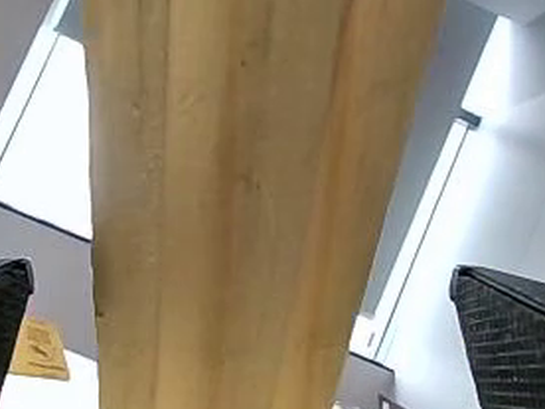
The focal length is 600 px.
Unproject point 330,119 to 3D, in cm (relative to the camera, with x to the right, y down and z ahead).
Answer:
(0.7, -1.0, 7.3)

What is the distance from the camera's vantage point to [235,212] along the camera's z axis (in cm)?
7.8

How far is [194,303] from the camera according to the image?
0.277ft

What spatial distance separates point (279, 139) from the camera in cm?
7.3

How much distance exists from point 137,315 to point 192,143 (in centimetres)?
2.9

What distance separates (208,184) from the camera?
0.248 ft

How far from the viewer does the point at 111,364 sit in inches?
3.64

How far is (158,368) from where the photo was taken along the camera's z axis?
9.1 centimetres

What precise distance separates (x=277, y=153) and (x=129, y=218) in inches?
0.88

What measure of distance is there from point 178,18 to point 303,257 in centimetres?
3.5

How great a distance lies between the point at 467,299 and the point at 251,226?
0.125 feet

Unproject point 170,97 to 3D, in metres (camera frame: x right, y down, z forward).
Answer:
(-0.012, -0.013, 0.072)

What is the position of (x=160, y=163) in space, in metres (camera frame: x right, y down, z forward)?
(-0.014, -0.005, 0.075)

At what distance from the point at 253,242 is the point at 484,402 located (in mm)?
42

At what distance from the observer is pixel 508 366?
0.08m

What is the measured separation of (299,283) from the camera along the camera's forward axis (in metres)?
0.08

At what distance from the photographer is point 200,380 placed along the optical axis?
0.300 ft

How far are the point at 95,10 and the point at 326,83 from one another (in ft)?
0.09
